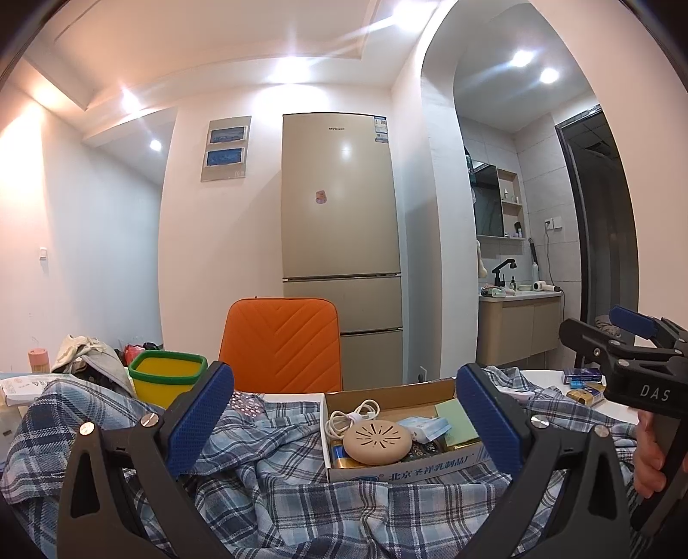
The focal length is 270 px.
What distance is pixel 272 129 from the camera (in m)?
1.540

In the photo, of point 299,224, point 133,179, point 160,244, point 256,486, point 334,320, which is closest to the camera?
point 256,486

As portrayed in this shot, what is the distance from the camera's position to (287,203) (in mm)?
1084

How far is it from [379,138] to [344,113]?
0.217m

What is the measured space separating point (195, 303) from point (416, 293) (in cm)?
140.1

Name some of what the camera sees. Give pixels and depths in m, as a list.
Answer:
- plaid cloth (267, 486): 0.205 m

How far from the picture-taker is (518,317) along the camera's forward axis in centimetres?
133.1

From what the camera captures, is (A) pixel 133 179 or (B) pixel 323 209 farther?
(A) pixel 133 179

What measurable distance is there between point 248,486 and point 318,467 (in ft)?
0.327

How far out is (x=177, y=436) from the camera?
0.193ft

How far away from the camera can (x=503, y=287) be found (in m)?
1.710

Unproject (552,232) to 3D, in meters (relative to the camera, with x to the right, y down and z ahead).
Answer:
(1.678, -0.437, 1.591)

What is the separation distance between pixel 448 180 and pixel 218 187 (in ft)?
4.605

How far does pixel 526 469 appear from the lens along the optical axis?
0.044 m

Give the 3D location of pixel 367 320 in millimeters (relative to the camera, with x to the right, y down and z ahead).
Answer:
(110, 144, 1145)

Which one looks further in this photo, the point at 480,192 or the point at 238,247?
the point at 480,192

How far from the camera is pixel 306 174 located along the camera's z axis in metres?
1.090

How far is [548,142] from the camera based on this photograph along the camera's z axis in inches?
56.09
